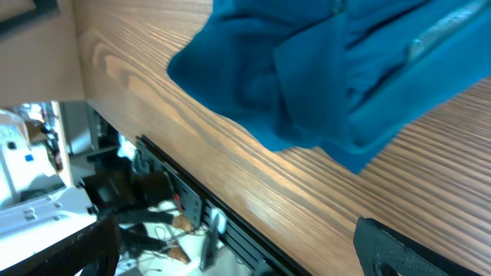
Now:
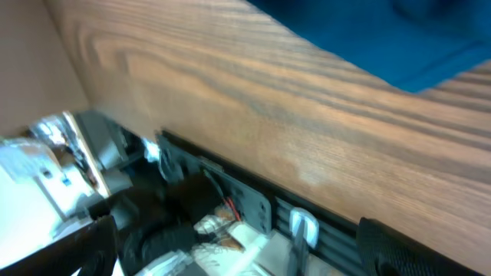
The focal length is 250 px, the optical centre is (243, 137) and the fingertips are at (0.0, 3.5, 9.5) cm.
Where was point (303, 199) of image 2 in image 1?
[221, 202]
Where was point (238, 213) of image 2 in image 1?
[181, 206]
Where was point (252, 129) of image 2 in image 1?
[202, 151]
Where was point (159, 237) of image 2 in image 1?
[124, 213]
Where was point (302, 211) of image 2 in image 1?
[219, 210]
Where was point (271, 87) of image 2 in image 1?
[216, 129]
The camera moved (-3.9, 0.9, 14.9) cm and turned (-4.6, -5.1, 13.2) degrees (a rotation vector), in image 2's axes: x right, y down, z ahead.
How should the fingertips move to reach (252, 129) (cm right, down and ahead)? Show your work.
In image 1: (202, 151)
Lens distortion: small
Without the rotation = (202, 151) rotated by (4.6, 5.1, -13.2) degrees = (226, 137)
Shift in x = 226 - 252 = -26 px
Pixels from centre = 226 - 243 = -17 px
Depth = (focal length * move right - pixels from centre * move ahead) / shift = (250 * (-3.9) - (-17) * 14.9) / (-26) = (-975 - (-253.3)) / (-26) = -721.7 / (-26) = 27.8 cm
Right of the camera = (x - centre x) * depth / focal length = (252 - 243) * 27.8 / 250 = 1.0 cm
Down from the camera = (y - centre y) * depth / focal length = (129 - 137) * 27.8 / 250 = -0.9 cm
From the fingertips = (right, down, depth) - fingertips = (1.0, -0.9, 27.8) - (0.0, 3.5, 9.5) = (1.0, -4.4, 18.3) cm
Between the fingers? no
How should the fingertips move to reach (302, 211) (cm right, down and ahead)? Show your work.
In image 1: (219, 210)
Lens distortion: small
Without the rotation = (219, 210) rotated by (4.6, 5.1, -13.2) degrees = (256, 190)
Shift in x = 256 - 302 = -46 px
Pixels from centre = 256 - 243 = 13 px
Depth = (focal length * move right - pixels from centre * move ahead) / shift = (250 * (-3.9) - 13 * 14.9) / (-46) = (-975 - 193.7) / (-46) = -1168.7 / (-46) = 25.4 cm
Right of the camera = (x - centre x) * depth / focal length = (302 - 243) * 25.4 / 250 = 6.0 cm
Down from the camera = (y - centre y) * depth / focal length = (211 - 137) * 25.4 / 250 = 7.5 cm
From the fingertips = (right, down, depth) - fingertips = (6.0, 7.5, 25.4) - (0.0, 3.5, 9.5) = (6.0, 4.0, 15.9) cm
Between the fingers? no
